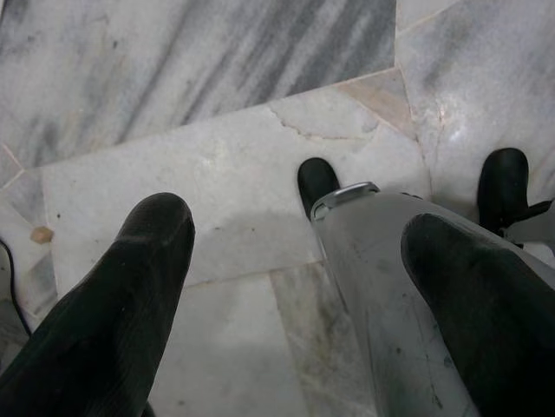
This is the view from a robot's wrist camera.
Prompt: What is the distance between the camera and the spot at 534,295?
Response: Roughly 6.3 centimeters from the viewpoint.

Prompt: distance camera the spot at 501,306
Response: 6.5 centimeters, roughly.

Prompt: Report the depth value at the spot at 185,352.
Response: I'd estimate 66.2 centimeters.

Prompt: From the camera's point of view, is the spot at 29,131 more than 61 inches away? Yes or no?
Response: No.

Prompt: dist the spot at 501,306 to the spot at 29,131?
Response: My estimate is 77.8 centimeters.

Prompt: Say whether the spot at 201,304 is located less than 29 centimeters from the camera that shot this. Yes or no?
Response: No.

